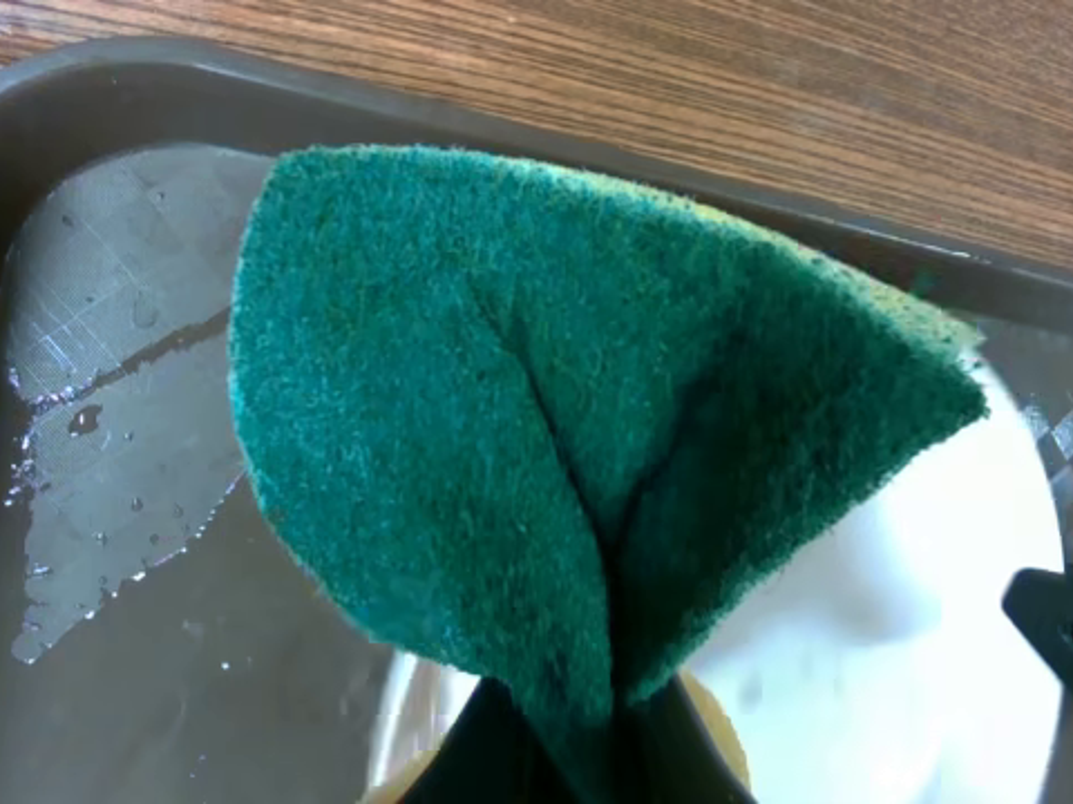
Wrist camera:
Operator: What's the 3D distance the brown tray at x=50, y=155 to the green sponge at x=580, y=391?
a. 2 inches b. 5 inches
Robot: b
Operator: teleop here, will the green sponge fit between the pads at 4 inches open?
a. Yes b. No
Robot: a
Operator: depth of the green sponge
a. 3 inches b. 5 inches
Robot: a
